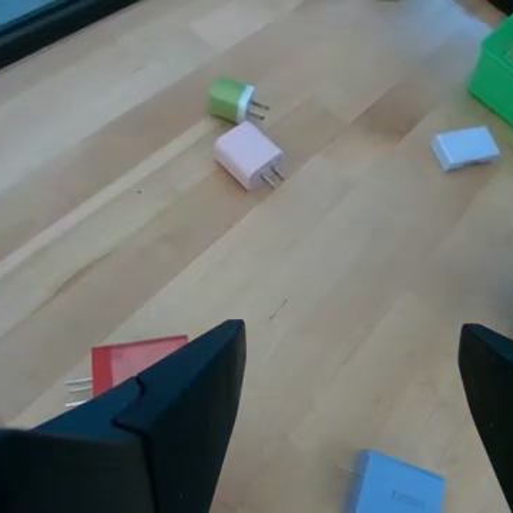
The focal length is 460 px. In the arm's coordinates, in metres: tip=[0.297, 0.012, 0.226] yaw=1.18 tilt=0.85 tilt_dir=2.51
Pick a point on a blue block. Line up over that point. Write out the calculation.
Blue block: pixel (396, 489)
Going straight down, the gripper lands at: (233, 441)
Error right in the image ≈ 0.104 m
Error up in the image ≈ -0.030 m
Image right, in the arm's axes = (cos(yaw), sin(yaw)) = (cos(1.18), sin(1.18)) = (0.381, 0.925)
Image up, in the arm's axes = (-sin(yaw), cos(yaw)) = (-0.925, 0.381)
Move = error right × image right + error up × image up = 0.104 × (0.381, 0.925) + (-0.030) × (-0.925, 0.381) = (0.067, 0.085) m
New position = tip + move = (0.297, 0.012) + (0.067, 0.085) = (0.364, 0.097) m
Length of the move = √(0.067² + 0.085²) = 0.108 m
Lined up already (within 0.02 m)? 0.108 ≥ 0.02, so no
